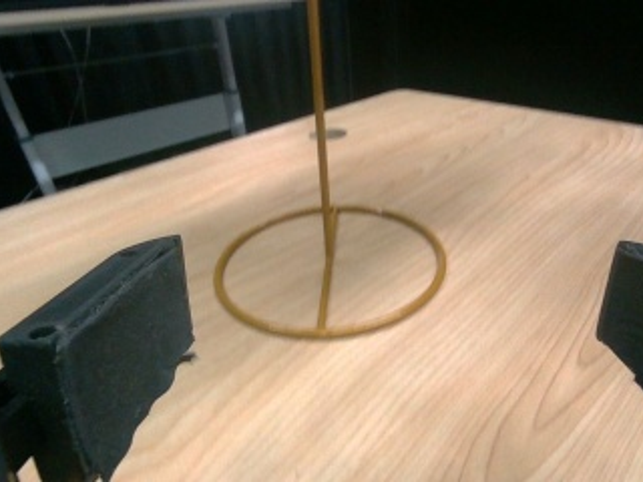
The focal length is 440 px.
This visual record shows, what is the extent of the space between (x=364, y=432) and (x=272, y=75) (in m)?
2.425

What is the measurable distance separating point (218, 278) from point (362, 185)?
180 mm

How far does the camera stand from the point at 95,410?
64 mm

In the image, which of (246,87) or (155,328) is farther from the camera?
(246,87)

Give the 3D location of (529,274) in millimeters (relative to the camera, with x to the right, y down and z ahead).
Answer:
(137, 22, 277)

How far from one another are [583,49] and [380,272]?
951 mm

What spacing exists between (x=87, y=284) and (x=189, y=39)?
2180 millimetres

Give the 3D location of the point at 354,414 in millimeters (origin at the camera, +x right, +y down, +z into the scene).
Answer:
(16, 80, 201)

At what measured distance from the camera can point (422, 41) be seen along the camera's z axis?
4.748 feet

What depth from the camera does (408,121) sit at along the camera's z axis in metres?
0.589

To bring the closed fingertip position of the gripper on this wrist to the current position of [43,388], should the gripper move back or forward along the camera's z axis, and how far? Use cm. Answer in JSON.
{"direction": "back", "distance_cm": 5.3}

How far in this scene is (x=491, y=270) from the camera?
0.285m

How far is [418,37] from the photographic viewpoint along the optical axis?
1455 mm

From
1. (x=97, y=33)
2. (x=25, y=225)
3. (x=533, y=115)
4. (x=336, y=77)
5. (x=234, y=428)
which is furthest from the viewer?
(x=336, y=77)

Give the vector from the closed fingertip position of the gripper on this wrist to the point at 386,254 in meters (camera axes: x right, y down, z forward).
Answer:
(0.029, 0.002, 0.200)

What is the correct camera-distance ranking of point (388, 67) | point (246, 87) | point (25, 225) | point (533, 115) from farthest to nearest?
point (246, 87) > point (388, 67) > point (533, 115) > point (25, 225)

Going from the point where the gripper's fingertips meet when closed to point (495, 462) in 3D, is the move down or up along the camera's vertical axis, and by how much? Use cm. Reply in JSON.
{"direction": "down", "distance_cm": 8.3}

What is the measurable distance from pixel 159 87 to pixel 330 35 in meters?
0.980

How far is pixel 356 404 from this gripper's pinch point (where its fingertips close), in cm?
11.6

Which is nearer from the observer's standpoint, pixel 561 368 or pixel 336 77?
pixel 561 368

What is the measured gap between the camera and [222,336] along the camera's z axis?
0.840 ft

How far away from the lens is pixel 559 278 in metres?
0.269

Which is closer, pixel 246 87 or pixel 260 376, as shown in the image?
pixel 260 376

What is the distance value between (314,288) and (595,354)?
16.5cm

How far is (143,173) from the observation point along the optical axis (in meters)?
0.497

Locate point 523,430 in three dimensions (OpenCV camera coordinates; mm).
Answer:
(88, 83, 183)

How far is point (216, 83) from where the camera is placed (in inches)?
84.03
